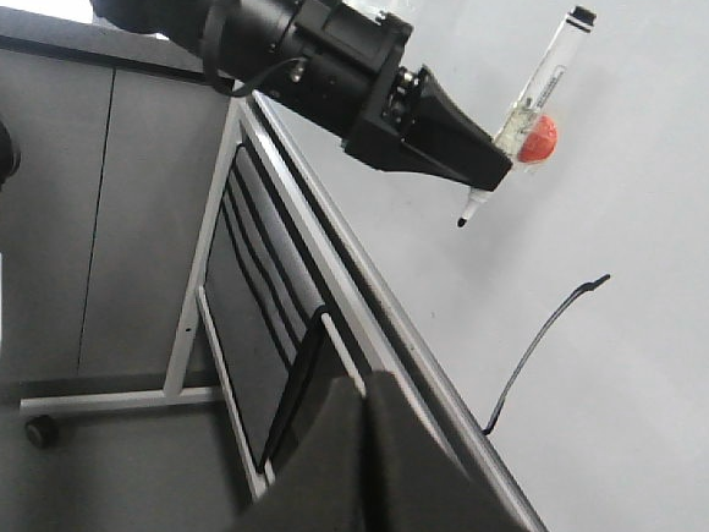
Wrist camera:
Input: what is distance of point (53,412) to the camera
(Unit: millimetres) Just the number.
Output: 1305
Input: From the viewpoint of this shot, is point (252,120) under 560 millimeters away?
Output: No.
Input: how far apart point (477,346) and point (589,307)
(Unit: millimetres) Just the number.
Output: 104
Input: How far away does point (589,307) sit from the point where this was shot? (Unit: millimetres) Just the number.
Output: 357
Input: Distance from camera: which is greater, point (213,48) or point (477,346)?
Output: point (477,346)
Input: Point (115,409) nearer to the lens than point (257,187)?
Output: No.
